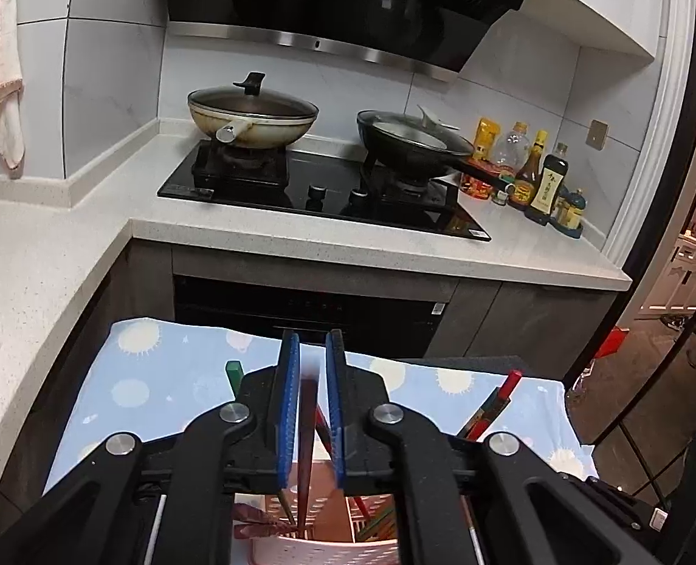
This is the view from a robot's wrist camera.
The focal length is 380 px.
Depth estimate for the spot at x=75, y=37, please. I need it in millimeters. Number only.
408
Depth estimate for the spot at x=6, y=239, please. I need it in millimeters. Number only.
425
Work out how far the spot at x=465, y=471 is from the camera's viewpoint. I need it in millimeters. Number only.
68
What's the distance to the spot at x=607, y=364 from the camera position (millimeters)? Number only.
1946
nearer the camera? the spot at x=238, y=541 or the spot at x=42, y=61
spot at x=238, y=541
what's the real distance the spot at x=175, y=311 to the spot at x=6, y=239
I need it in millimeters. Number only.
392
